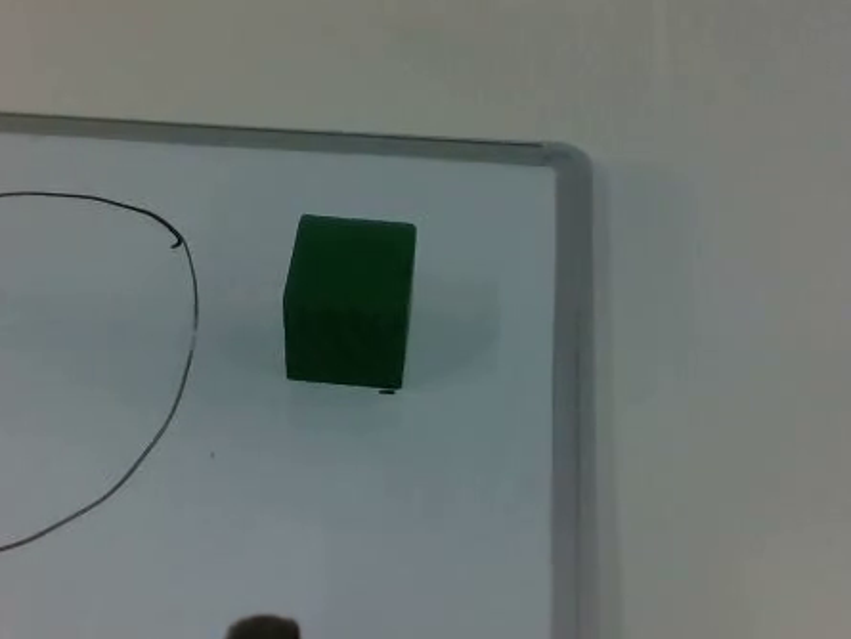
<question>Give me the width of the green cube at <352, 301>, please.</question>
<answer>about 5.0 centimeters</answer>
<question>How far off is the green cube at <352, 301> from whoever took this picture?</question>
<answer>about 44.9 centimeters</answer>
